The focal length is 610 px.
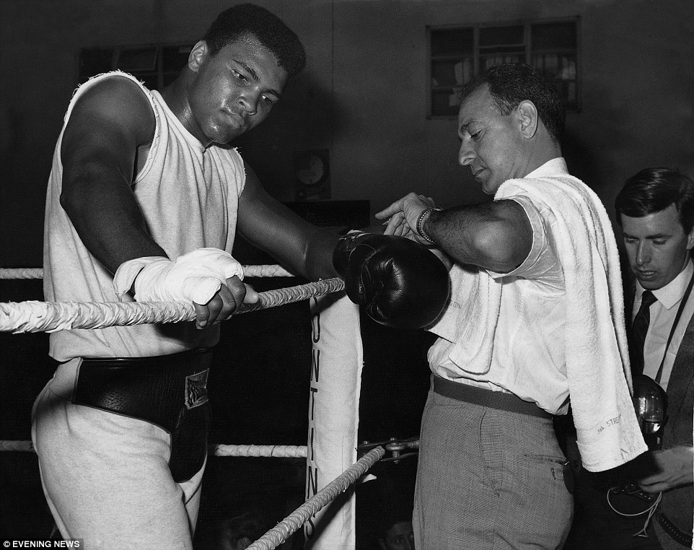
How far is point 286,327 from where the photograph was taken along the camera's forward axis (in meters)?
2.55

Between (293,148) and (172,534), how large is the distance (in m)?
3.67

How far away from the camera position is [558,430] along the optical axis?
1262mm

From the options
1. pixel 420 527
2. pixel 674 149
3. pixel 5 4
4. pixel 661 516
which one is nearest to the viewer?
pixel 420 527

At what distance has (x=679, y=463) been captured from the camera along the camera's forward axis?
1.31 m

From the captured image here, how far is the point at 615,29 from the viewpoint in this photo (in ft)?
15.1

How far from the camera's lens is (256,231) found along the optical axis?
4.12 feet

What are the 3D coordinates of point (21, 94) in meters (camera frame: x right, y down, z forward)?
(-2.76, -1.52, 5.18)

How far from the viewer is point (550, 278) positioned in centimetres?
88

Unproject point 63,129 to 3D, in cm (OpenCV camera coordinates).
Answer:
(-38, -20, 83)

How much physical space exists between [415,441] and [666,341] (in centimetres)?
69

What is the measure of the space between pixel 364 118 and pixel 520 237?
4057 millimetres

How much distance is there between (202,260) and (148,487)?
0.41 m

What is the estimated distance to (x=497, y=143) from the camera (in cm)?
103

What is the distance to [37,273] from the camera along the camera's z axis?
117 cm

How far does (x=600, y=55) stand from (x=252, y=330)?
3.66 m

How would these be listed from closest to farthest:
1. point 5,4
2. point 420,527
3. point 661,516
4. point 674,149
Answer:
point 420,527 < point 661,516 < point 674,149 < point 5,4

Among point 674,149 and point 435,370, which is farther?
point 674,149

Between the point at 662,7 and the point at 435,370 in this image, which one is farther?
the point at 662,7

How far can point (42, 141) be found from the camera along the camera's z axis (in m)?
5.11

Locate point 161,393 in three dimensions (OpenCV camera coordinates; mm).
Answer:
(-267, 171, 882)

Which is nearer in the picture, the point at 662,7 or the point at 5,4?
the point at 662,7

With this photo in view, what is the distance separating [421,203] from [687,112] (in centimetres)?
430
